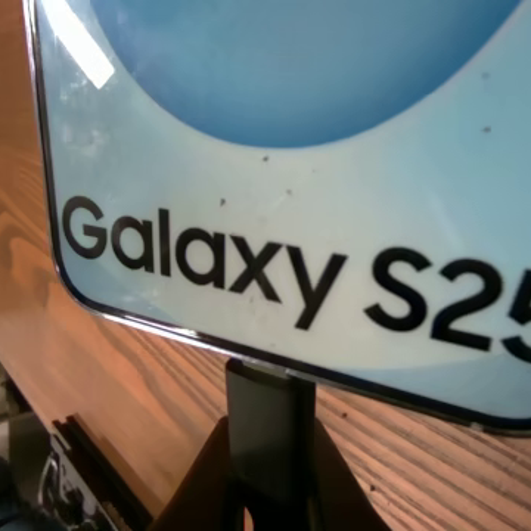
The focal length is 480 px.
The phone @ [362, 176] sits 7 cm from the gripper's fingertips.
